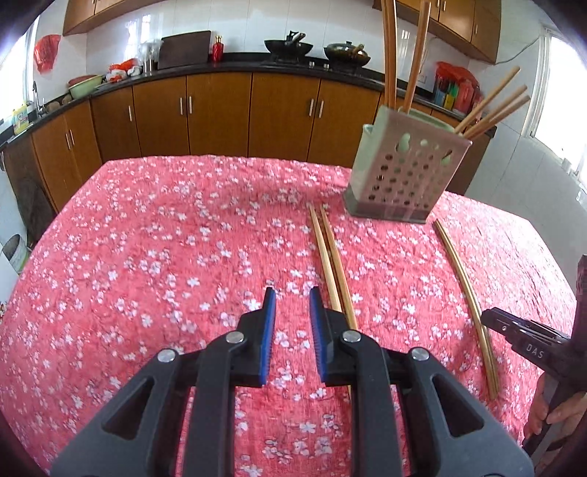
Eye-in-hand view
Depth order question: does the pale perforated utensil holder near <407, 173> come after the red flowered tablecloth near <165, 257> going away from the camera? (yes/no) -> Yes
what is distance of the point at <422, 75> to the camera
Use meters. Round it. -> Estimated at 1.34 m.
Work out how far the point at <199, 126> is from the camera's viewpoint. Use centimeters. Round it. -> Looks like 113 cm.
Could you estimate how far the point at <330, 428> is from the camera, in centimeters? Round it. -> It's 11 cm away.
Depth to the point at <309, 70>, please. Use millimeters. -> The camera is 964 mm from the point at <309, 70>.
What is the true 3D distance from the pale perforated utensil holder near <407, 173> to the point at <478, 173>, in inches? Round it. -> Close to 78 in.
